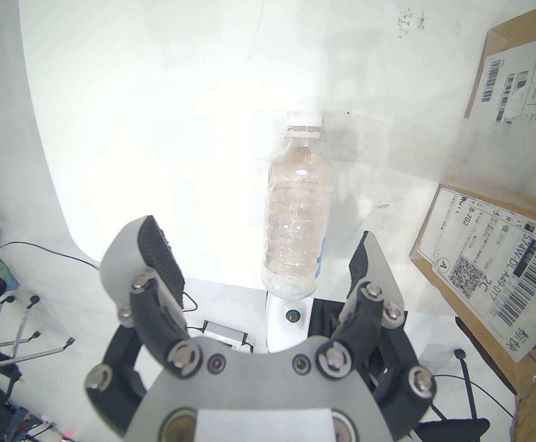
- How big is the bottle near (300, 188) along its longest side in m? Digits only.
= 0.175
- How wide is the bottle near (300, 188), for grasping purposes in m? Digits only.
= 0.059
